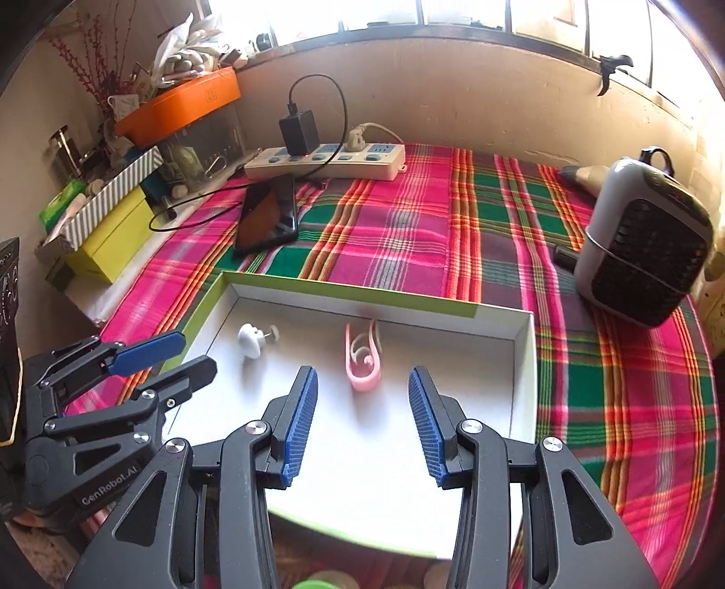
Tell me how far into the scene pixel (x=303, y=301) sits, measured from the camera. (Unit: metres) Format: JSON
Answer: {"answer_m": 0.217}
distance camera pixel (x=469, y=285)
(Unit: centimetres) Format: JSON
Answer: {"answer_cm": 21.8}
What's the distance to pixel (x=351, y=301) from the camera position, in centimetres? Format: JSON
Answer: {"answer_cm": 19.8}
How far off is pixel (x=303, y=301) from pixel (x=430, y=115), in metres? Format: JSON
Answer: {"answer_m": 0.397}
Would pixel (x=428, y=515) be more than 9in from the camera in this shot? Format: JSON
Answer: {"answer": false}
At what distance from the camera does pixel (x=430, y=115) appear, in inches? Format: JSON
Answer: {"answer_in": 15.2}
